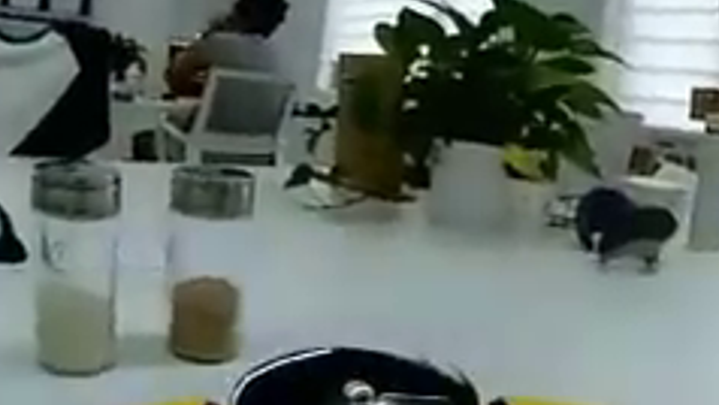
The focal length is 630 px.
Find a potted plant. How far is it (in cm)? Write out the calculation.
Pixel: (499, 83)
Endpoints: (400, 129), (597, 82)
Span in pixels = √((597 − 400)² + (129 − 82)²) = 203 px
Actual span ≈ 29.8 cm
Distance = focal length × actual span ÷ span in pixels = 630 × 29.8 ÷ 203 = 92.5 cm
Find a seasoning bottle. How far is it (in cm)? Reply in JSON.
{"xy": [209, 197], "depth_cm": 37.7}
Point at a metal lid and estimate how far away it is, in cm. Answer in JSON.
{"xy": [70, 188], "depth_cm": 32.3}
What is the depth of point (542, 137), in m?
0.904
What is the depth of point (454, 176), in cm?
90.3
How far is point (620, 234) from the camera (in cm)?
76.5
